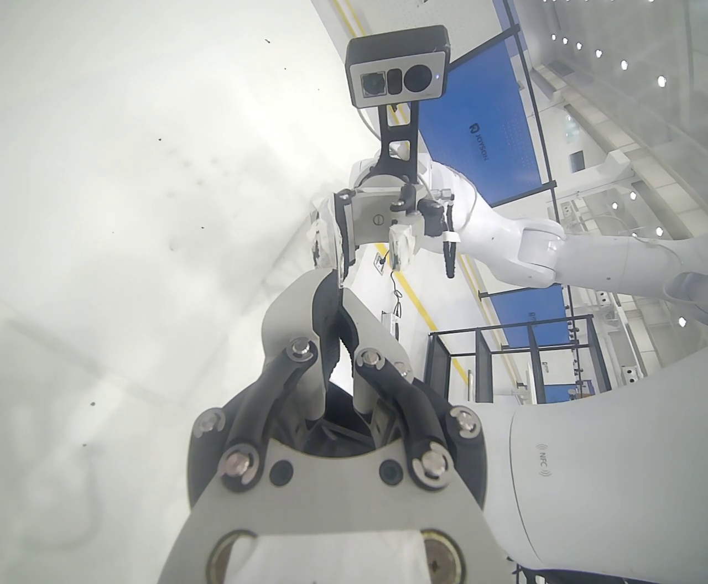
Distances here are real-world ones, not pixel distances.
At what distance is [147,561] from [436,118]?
3.188 m

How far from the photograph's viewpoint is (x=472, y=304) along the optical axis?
3.794 metres

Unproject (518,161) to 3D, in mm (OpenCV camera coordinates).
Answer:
(1718, -1287, 2519)

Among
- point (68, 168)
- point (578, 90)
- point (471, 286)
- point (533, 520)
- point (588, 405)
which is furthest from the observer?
point (578, 90)

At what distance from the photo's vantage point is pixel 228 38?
282 mm

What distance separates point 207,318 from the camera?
0.218m

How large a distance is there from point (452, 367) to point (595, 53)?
5.773 metres

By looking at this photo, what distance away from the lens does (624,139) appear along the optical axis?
4029mm

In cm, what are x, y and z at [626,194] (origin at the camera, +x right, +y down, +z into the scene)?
(473.8, -162.9, 404.4)

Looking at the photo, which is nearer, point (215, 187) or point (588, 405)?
point (215, 187)

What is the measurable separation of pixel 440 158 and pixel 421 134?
0.329 metres

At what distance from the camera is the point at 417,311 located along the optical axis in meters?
2.197

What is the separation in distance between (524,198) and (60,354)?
144.86 inches

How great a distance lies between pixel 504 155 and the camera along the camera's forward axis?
2532 mm

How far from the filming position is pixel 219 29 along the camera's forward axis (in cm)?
27.2

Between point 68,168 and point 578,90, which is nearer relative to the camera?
point 68,168

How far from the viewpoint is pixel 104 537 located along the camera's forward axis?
141mm

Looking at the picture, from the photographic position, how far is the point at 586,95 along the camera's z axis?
433.5cm

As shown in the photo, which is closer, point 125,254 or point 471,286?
point 125,254

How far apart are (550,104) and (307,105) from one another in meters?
6.172

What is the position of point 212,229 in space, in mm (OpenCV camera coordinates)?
(-116, -55, 231)

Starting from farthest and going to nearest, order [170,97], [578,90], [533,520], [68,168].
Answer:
[578,90] → [533,520] → [170,97] → [68,168]

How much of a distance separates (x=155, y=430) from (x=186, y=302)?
9.3 centimetres
